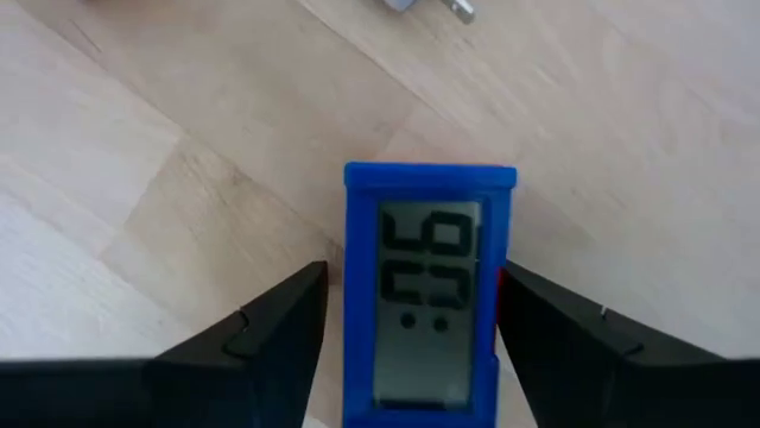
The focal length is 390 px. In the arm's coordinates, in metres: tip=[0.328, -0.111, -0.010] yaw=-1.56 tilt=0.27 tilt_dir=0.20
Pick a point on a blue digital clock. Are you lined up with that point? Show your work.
Blue digital clock: pixel (430, 291)
Spot straight below the gripper: (415, 277)
Gap right in the image ≈ 0.003 m
Gap up in the image ≈ 0.001 m
Image right, in the arm's axes = (cos(yaw), sin(yaw)) = (cos(-1.56), sin(-1.56)) = (0.011, -1.000)
Image up, in the arm's axes = (-sin(yaw), cos(yaw)) = (1.000, 0.011)
Move = gap right · image right + gap up · image up = 0.003 · (0.011, -1.000) + 0.001 · (1.000, 0.011) = (0.001, -0.003) m
Goal = tip + move = (0.328, -0.111) + (0.001, -0.003) = (0.329, -0.114) m
Distance to move = √(0.001² + (-0.003)²) = 0.003 m
Lined up (within 0.02 m)? 0.003 < 0.02, so yes
